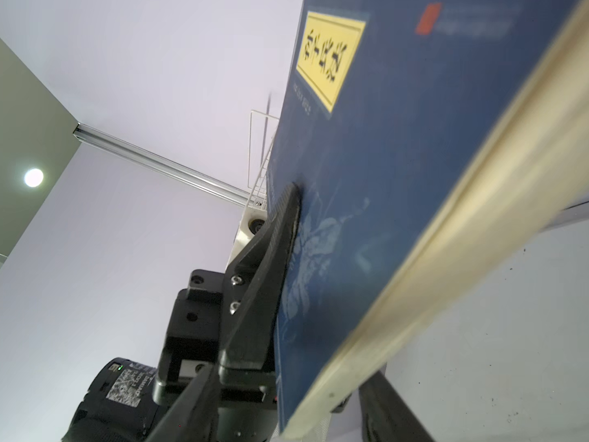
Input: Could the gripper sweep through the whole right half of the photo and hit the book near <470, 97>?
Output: Yes
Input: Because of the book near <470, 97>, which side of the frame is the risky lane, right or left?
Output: Right
